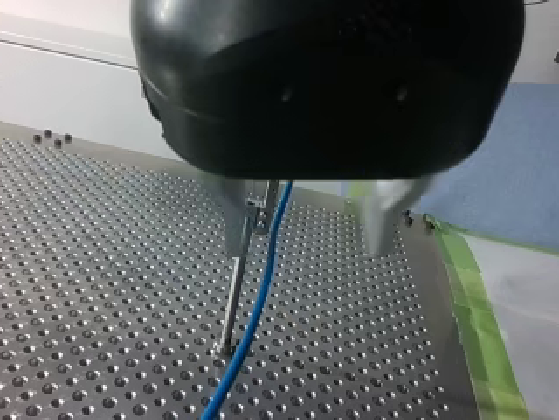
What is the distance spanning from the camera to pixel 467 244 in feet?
2.315

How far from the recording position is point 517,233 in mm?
884

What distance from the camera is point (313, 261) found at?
573 mm

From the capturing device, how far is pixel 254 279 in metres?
0.516

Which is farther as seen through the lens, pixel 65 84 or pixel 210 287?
pixel 65 84

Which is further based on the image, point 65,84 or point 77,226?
point 65,84

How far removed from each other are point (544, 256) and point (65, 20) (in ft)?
4.038

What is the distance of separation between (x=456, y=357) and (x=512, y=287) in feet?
0.648

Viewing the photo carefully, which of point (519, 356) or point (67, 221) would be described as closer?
point (519, 356)

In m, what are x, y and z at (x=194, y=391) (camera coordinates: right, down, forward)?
(-0.060, 0.127, 0.369)

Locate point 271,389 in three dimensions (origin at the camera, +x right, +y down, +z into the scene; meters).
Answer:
(-0.006, 0.129, 0.378)

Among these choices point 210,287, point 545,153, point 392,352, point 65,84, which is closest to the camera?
point 392,352

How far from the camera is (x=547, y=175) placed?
0.948 m

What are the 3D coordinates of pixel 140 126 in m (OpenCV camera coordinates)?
(-0.325, -0.194, 1.241)

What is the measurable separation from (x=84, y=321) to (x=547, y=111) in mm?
936

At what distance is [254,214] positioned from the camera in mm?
361

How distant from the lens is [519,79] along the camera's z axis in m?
1.299

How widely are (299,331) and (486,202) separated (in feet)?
1.984

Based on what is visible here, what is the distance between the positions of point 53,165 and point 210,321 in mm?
362

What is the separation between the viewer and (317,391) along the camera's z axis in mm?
386

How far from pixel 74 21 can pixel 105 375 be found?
4.051 ft

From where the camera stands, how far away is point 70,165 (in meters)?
0.685

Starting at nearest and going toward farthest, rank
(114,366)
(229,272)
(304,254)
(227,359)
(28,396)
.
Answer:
(28,396), (114,366), (227,359), (229,272), (304,254)
